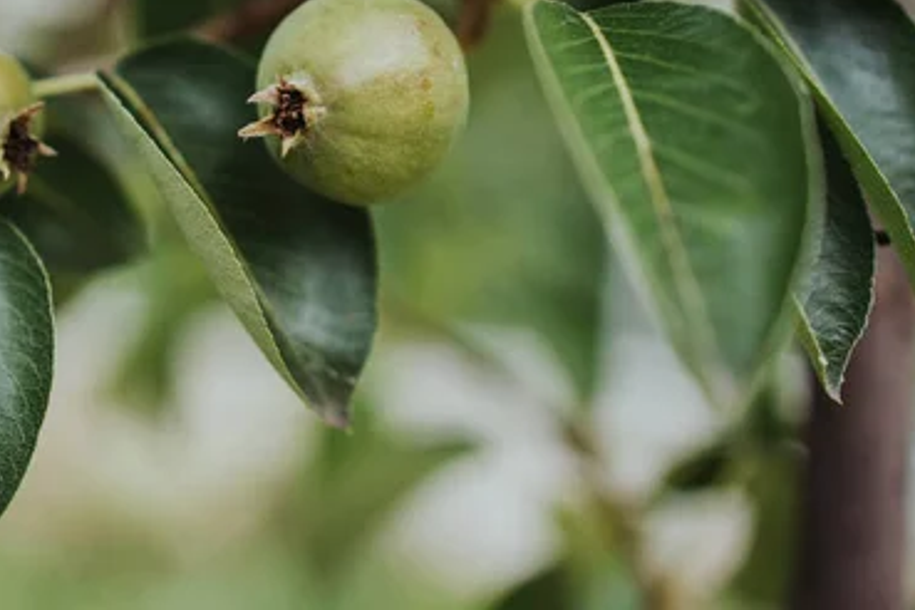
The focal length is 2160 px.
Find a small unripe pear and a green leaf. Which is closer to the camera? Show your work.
Small unripe pear: pixel (360, 92), depth ≈ 30.3 cm
Green leaf: pixel (690, 169), depth ≈ 26.2 cm
Compare the depths: 26.2 < 30.3
Closer: green leaf
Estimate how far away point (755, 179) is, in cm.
26.0
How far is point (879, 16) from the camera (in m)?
0.323
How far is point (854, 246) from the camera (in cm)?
30.2
